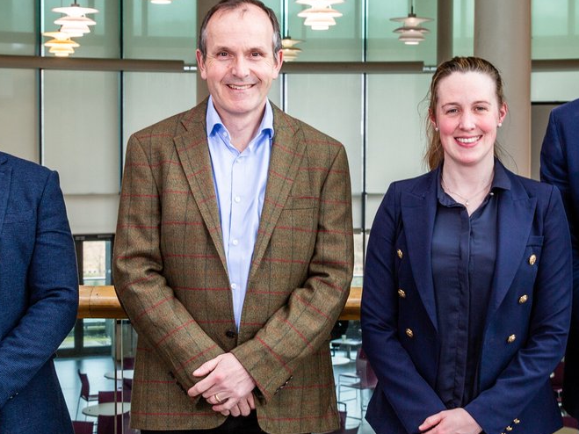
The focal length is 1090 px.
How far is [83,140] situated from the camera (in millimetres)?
19766

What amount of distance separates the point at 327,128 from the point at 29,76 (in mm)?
5479

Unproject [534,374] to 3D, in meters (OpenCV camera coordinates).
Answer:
(0.60, 0.39, 2.66)

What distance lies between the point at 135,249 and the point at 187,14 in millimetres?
17905

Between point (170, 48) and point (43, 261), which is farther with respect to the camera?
point (170, 48)

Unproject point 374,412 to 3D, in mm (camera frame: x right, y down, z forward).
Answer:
(220, 504, 2780)

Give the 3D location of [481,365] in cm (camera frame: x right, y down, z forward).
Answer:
(48, 37, 270)

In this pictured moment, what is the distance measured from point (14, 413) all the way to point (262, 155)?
918 millimetres

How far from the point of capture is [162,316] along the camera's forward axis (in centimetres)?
268

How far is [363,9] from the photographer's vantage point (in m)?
20.7

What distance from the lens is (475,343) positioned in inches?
107

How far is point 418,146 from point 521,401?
1810cm

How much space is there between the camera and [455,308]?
8.86ft

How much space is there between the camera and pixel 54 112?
1965 cm

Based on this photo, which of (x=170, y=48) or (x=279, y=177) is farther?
(x=170, y=48)

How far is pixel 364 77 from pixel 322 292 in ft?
59.1

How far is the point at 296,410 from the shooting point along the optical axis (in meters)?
2.76

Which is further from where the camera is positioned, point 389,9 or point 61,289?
point 389,9

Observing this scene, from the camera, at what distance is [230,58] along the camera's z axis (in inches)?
110

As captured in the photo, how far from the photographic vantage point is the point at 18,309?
278cm

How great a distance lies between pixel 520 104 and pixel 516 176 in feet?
25.1
